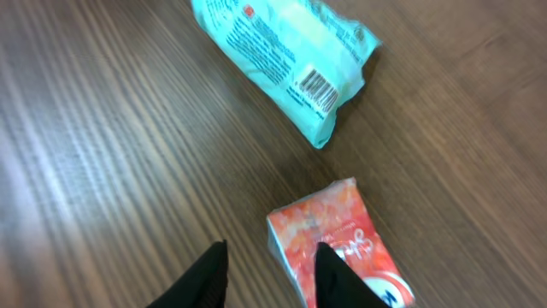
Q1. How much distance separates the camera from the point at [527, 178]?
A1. That's 6.9 in.

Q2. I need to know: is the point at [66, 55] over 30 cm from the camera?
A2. No

